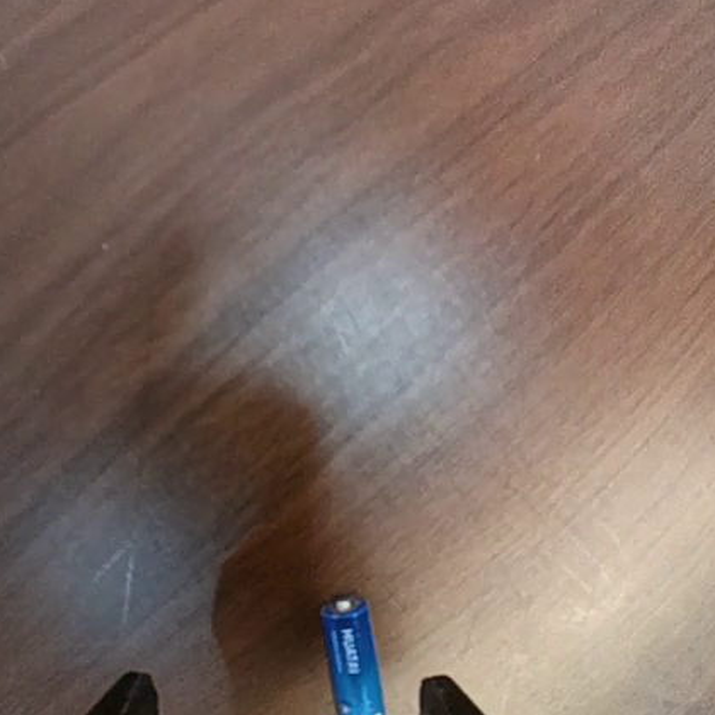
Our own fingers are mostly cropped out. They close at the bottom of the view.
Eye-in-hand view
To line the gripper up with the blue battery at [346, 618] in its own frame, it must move 0.2 centimeters up.
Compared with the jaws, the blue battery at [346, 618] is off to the right.
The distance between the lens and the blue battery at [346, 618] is 11.1 centimeters.
